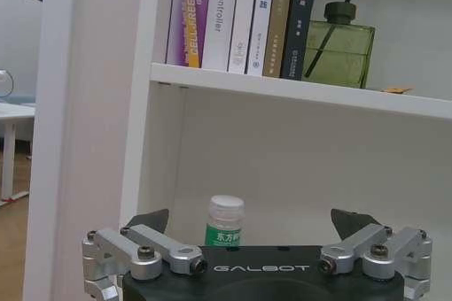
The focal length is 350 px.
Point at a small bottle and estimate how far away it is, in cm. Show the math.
Position in the image: (226, 208)
Edge pixels: (208, 219), (241, 223)
Apparent span = √((241 − 208)² + (223 − 219)²) = 33 px
Physical span ≈ 3.8 cm
Distance = focal length × physical span ÷ apparent span = 350 × 3.8 ÷ 33 = 40.3 cm
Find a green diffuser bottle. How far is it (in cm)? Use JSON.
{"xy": [339, 51], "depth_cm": 46.2}
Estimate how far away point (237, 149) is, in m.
0.608
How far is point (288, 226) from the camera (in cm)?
61.9
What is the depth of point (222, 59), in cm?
41.0
